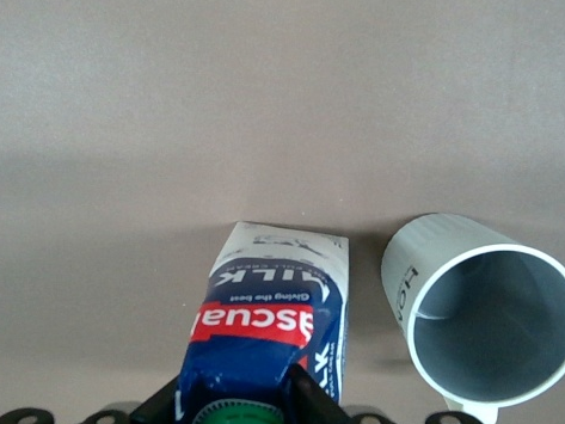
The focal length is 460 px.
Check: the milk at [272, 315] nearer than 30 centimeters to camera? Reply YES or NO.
YES

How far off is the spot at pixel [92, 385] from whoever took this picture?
34 centimeters

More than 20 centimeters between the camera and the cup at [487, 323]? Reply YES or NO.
YES

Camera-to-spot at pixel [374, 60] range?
29 centimeters

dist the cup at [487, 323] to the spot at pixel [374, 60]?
18 centimeters

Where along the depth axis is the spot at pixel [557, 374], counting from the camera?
22 centimeters

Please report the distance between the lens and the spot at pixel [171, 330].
33 centimeters

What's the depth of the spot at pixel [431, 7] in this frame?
28 centimeters

